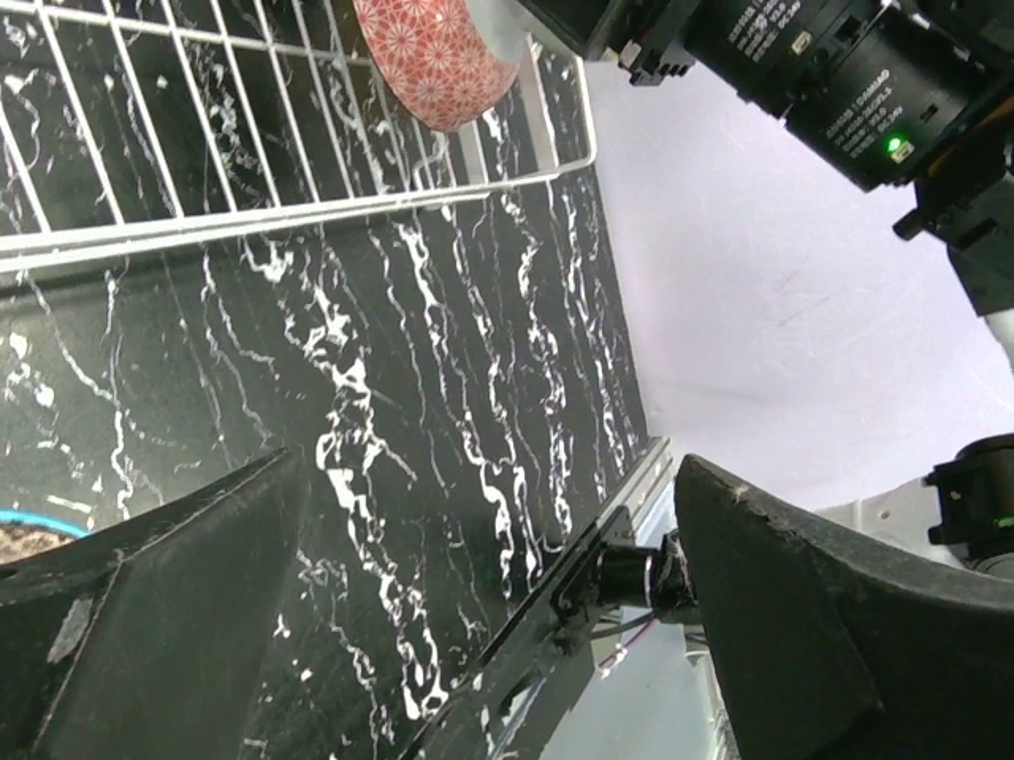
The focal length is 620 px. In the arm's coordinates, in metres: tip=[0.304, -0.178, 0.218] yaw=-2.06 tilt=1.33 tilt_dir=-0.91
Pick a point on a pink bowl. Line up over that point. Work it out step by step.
Pink bowl: at (446, 75)
Where the gripper would land: (72, 485)
Offset right in the picture ~ 0.085 m
Offset up in the picture ~ 0.202 m
Picture right, in the arm's axes = (cos(yaw), sin(yaw)) = (cos(-2.06), sin(-2.06)) = (-0.470, -0.883)
Picture up, in the arm's axes = (-sin(yaw), cos(yaw)) = (0.883, -0.470)
Move = offset right * picture right + offset up * picture up = 0.085 * (-0.470, -0.883) + 0.202 * (0.883, -0.470) = (0.138, -0.170) m
Target = tip + move = (0.304, -0.178) + (0.138, -0.170) = (0.442, -0.348) m
Length of the move = sqrt(0.138**2 + (-0.170)**2) = 0.219 m
Already lined up (within 0.02 m)? 0.219 >= 0.02, so no
